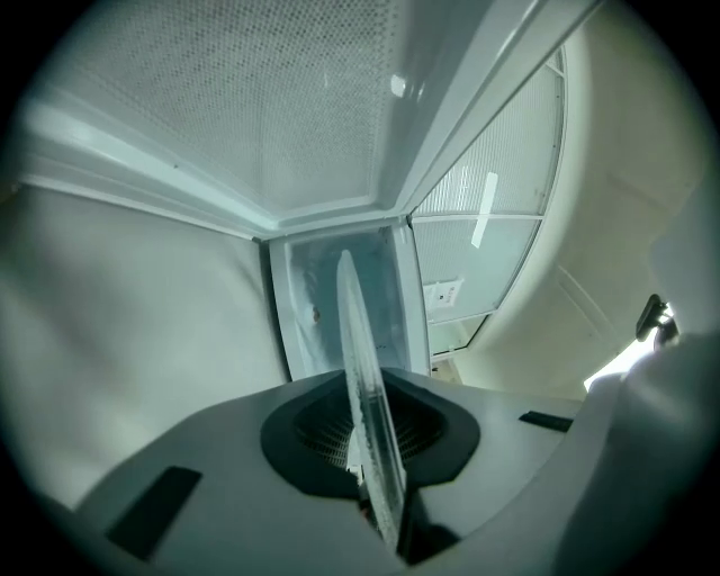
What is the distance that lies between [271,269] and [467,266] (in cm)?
135.2

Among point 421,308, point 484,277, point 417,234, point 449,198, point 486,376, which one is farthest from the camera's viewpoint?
point 486,376

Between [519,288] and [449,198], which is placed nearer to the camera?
[449,198]

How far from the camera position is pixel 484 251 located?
1.11 m

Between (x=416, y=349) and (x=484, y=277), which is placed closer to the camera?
(x=416, y=349)

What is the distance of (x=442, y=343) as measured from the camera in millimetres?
2089

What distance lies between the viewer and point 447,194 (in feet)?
2.72

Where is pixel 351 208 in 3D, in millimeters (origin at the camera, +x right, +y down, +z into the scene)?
(-11, -101, 210)

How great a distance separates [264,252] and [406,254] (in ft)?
0.80

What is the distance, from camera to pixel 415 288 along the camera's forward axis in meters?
0.25

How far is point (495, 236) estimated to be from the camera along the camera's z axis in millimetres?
1032

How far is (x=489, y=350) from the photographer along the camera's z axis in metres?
2.26

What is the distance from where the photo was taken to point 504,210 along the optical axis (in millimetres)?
892

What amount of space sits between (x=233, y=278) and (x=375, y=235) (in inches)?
9.22

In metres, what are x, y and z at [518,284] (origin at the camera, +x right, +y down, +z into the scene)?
(1.621, -0.026, 1.385)

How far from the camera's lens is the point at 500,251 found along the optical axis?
1119mm

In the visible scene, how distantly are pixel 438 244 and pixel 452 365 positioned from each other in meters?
2.06
